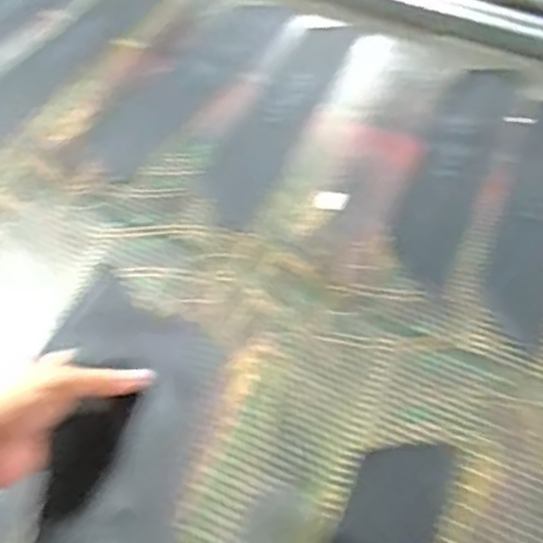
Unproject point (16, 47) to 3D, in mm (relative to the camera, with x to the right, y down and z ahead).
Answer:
(-415, -365, 1055)

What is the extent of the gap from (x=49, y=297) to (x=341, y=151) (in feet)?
1.53

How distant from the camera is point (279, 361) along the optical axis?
0.79 m

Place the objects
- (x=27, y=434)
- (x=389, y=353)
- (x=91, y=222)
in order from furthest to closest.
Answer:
1. (x=91, y=222)
2. (x=389, y=353)
3. (x=27, y=434)

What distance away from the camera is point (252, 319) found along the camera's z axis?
0.82 metres

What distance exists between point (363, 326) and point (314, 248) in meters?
0.13

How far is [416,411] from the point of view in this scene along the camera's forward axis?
0.76 m

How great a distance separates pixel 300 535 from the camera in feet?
2.27

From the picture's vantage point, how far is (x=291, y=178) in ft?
3.12

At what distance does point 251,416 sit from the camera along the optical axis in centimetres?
75.0

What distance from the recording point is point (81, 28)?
3.599ft

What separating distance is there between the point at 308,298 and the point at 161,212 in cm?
23.4

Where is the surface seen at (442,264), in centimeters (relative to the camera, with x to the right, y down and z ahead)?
(22.6, -1.0, 89.4)

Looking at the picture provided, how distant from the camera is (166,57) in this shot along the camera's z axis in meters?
1.09

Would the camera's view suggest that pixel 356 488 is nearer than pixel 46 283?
Yes

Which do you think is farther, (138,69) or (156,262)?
(138,69)

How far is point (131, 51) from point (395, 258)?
0.57 meters

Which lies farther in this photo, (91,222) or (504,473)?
(91,222)

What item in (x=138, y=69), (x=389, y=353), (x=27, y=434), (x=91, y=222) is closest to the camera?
(x=27, y=434)

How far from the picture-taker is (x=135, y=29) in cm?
112.0

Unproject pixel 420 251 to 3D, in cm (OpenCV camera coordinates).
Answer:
(19.8, -2.8, 89.9)

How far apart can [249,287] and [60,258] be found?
0.806ft

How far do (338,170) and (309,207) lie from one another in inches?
3.40
